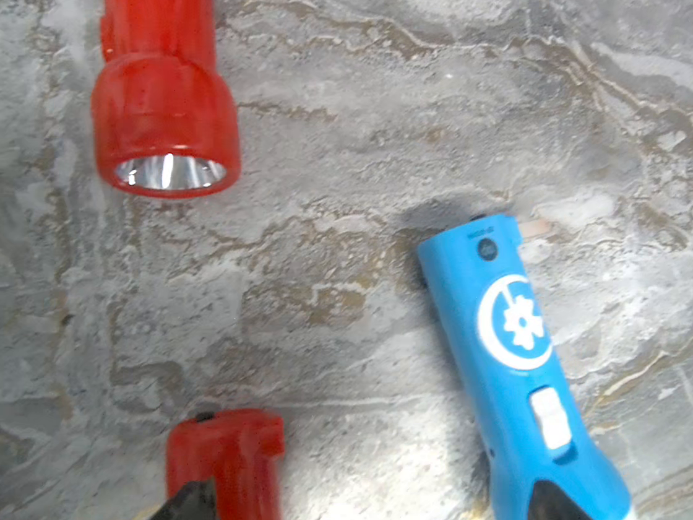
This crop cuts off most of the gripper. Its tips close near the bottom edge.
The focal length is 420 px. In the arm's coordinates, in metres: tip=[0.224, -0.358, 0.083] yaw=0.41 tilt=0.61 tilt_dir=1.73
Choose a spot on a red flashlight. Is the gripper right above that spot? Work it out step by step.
Red flashlight: pixel (164, 107)
Where the gripper would land: (341, 428)
Error right in the image ≈ -0.059 m
Error up in the image ≈ 0.100 m
Image right, in the arm's axes = (cos(yaw), sin(yaw)) = (cos(0.41), sin(0.41)) = (0.917, 0.399)
Image up, in the arm's axes = (-sin(yaw), cos(yaw)) = (-0.399, 0.917)
Move = error right × image right + error up × image up = -0.059 × (0.917, 0.399) + 0.100 × (-0.399, 0.917) = (-0.094, 0.068) m
Goal = tip + move = (0.224, -0.358) + (-0.094, 0.068) = (0.130, -0.290) m
Distance to move = √((-0.094)² + 0.068²) = 0.116 m
Lined up (within 0.02 m)? 0.116 ≥ 0.02, so no
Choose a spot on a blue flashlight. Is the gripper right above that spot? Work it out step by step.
Blue flashlight: pixel (539, 444)
Where the gripper would land: (341, 428)
Error right in the image ≈ 0.063 m
Error up in the image ≈ 0.001 m
Image right, in the arm's axes = (cos(yaw), sin(yaw)) = (cos(0.41), sin(0.41)) = (0.917, 0.399)
Image up, in the arm's axes = (-sin(yaw), cos(yaw)) = (-0.399, 0.917)
Move = error right × image right + error up × image up = 0.063 × (0.917, 0.399) + 0.001 × (-0.399, 0.917) = (0.057, 0.026) m
Goal = tip + move = (0.224, -0.358) + (0.057, 0.026) = (0.281, -0.332) m
Distance to move = √(0.057² + 0.026²) = 0.063 m
Lined up (within 0.02 m)? 0.063 ≥ 0.02, so no
